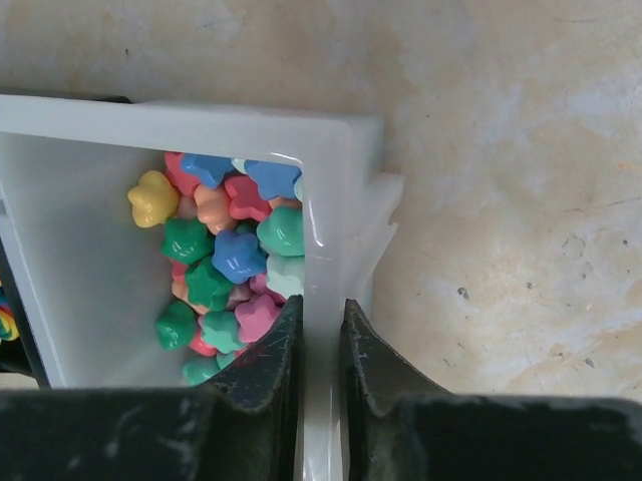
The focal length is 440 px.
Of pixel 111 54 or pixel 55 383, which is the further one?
pixel 111 54

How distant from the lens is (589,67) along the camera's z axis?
0.436 ft

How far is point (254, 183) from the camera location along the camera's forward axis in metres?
0.174

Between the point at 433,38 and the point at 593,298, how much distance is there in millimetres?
112

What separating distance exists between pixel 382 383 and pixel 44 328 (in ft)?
0.462

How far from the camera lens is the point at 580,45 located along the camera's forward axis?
0.132 m

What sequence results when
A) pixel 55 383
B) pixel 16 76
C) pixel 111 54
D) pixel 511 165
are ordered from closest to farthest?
pixel 511 165 → pixel 55 383 → pixel 111 54 → pixel 16 76

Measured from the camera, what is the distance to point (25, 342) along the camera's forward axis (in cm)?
16.9

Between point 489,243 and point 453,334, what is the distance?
1.81 inches

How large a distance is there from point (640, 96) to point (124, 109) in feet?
0.494

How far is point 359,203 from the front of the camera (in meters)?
0.115

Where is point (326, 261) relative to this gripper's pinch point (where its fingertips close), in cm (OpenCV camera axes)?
(0.0, -1.7, -4.4)

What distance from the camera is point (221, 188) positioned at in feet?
0.590

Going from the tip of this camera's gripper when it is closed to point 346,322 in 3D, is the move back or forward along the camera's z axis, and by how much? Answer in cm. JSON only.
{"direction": "back", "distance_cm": 3.5}

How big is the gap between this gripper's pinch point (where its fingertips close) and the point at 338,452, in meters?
0.047

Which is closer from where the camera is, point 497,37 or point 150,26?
point 497,37

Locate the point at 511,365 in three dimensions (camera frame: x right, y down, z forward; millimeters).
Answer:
(82, 54, 183)

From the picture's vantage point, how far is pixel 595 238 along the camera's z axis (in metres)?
0.151

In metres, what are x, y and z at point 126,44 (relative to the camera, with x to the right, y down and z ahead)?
(-0.086, -0.087, 0.194)

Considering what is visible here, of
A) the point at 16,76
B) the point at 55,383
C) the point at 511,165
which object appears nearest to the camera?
the point at 511,165

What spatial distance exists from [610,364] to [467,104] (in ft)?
0.383

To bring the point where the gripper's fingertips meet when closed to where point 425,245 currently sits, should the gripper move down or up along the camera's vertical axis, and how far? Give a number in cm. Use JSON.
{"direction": "up", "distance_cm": 2.0}

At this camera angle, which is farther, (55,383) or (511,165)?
(55,383)

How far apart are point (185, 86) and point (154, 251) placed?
0.074 metres

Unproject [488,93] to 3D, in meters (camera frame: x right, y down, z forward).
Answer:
(0.058, -0.051, 0.147)

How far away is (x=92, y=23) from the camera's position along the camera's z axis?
197 millimetres

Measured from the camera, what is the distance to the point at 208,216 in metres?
0.181
